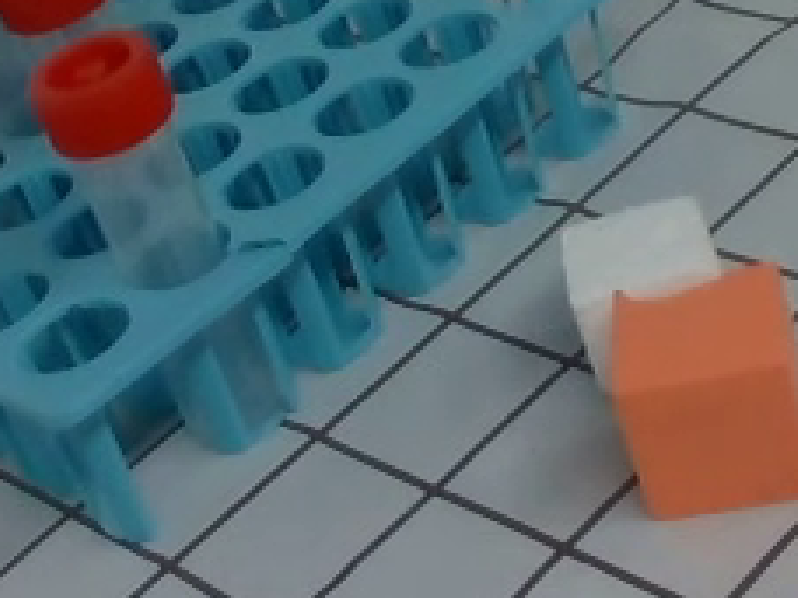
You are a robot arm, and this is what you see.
The red cap at (99, 92) measures 1.1 inches across.
The red cap at (99, 92) sits 17.7 inches from the camera.
